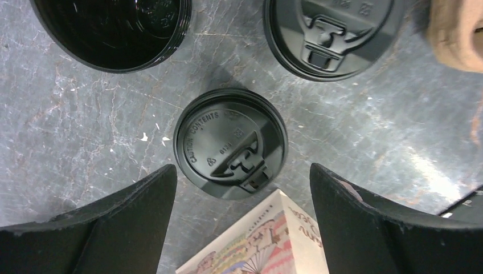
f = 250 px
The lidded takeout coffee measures 85 mm across.
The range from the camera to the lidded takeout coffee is 183 mm.
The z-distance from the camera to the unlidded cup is 185 mm.
